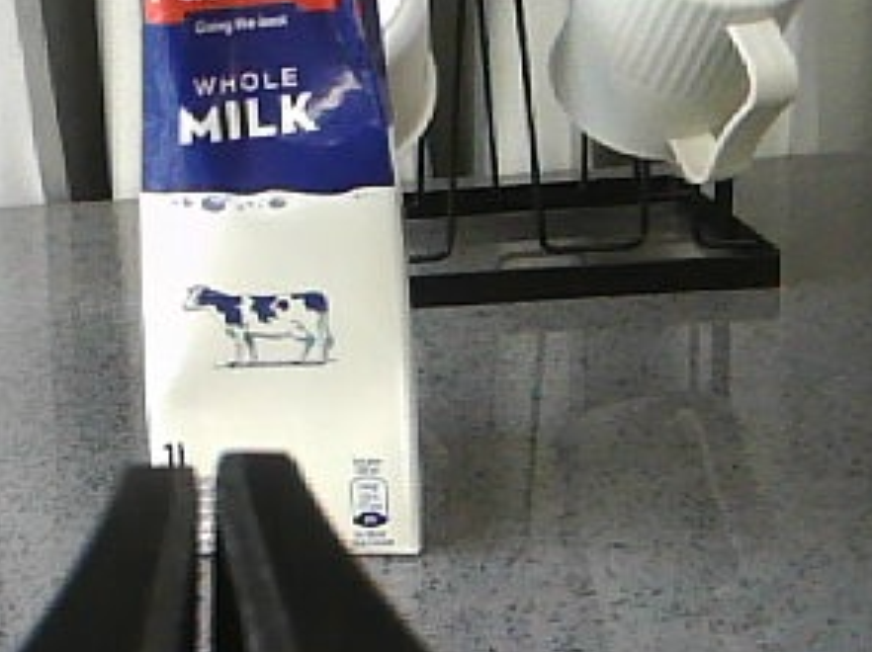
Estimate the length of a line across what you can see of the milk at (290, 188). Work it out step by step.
True span: about 6.5 cm
Edges: (141, 196), (392, 183)
Span in pixels = sqrt((392 - 141)^2 + (196 - 183)^2) = 251 px
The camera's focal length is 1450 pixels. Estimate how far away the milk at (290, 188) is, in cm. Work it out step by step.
Depth = focal length * true span / span in pixels = 1450 * 6.5 / 251 = 37.5 cm
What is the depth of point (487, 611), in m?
0.382
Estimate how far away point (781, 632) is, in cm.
36.6
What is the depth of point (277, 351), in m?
0.385
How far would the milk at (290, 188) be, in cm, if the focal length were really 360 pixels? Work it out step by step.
Depth = focal length * true span / span in pixels = 360 * 6.5 / 251 = 9.3 cm
